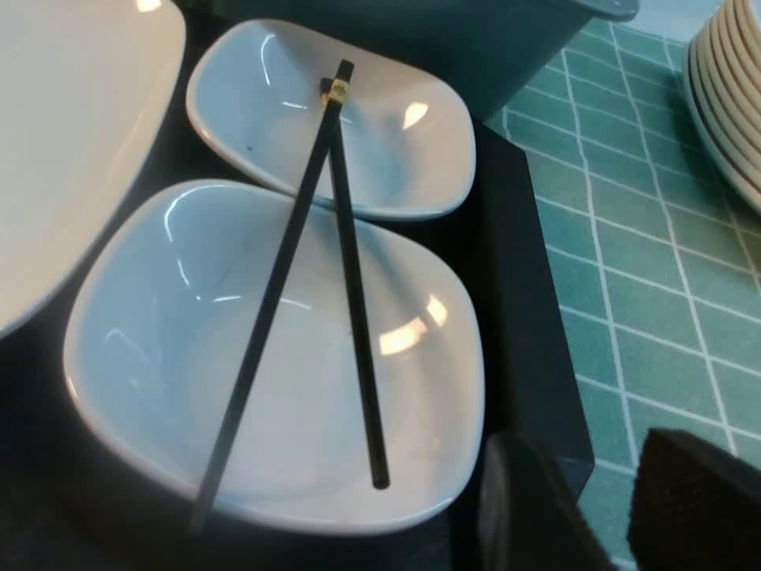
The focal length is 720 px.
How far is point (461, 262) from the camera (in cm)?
29.8
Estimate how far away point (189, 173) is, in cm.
29.1
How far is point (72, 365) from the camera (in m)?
0.18
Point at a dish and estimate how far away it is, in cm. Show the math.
Location: (254, 105)
Endpoints: (192, 73), (472, 175)
Apparent size = sqrt((472 - 192)**2 + (175 - 73)**2) = 298 px
Physical size ~ 12.3 cm
Depth = focal length * physical size / apparent size = 720 * 12.3 / 298 = 29.7 cm
